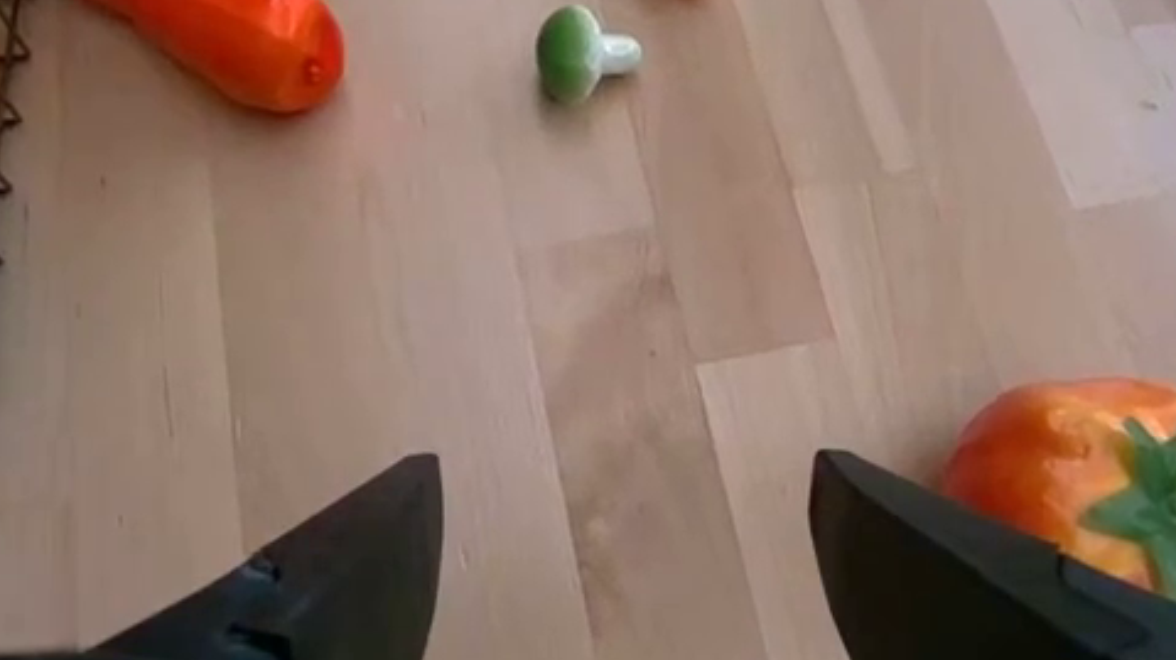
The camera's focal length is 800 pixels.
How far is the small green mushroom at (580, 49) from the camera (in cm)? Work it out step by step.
Real span ≈ 2.5 cm
Endpoints: (556, 10), (598, 77)
Span in pixels = sqrt((598 - 556)^2 + (77 - 10)^2) = 79 px
Distance = focal length * real span / span in pixels = 800 * 2.5 / 79 = 25.3 cm
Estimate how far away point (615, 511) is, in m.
0.235
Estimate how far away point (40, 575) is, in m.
0.224
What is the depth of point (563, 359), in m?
0.248
